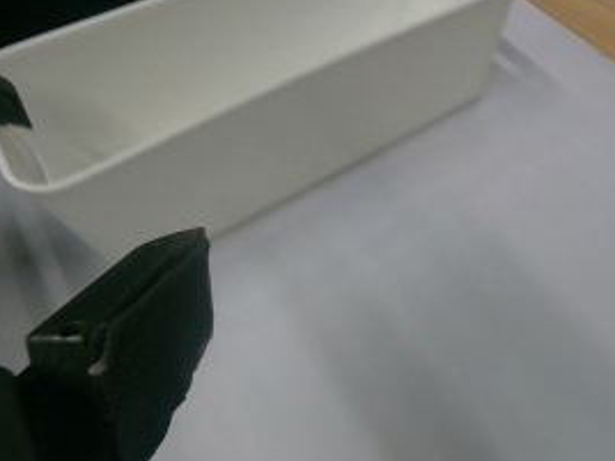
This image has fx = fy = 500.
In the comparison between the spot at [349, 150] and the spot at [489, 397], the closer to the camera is the spot at [489, 397].
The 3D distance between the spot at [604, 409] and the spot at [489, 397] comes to 56 millimetres.
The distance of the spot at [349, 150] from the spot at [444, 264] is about 88 millimetres.
